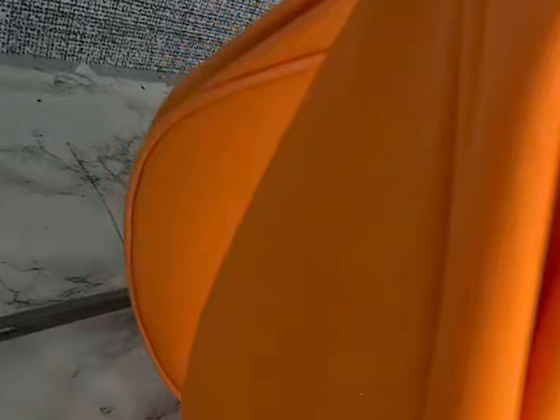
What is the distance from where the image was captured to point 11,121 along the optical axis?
0.438m

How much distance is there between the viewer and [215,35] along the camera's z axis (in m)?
0.606

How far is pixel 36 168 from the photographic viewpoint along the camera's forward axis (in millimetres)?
424

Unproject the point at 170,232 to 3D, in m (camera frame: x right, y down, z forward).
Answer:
(-0.045, 0.011, 0.240)

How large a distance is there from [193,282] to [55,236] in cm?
18.9

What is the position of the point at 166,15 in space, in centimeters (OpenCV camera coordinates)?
(-10.1, -16.4, 56.2)

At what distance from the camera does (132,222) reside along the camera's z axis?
0.803 ft

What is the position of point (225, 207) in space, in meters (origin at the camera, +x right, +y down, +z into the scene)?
(-0.021, 0.001, 0.232)

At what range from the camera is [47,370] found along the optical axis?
33.4 centimetres

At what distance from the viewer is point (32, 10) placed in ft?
1.622

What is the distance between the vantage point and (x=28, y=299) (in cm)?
35.7

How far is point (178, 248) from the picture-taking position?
242mm

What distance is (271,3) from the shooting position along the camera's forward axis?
0.617 m
